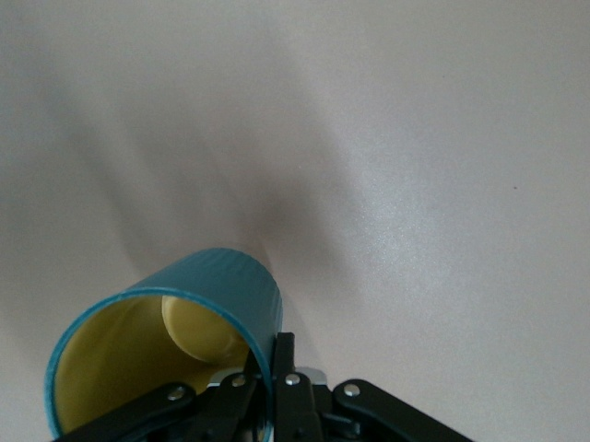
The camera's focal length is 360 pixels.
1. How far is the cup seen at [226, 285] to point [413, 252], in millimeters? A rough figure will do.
138 mm
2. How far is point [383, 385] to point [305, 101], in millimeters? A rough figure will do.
201 mm
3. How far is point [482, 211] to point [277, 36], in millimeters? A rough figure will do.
173 mm
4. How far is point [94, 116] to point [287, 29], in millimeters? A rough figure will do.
140 mm
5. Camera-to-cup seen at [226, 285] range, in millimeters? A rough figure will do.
147 mm
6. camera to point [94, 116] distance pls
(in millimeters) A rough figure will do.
238 mm
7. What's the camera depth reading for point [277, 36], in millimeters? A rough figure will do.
224 mm
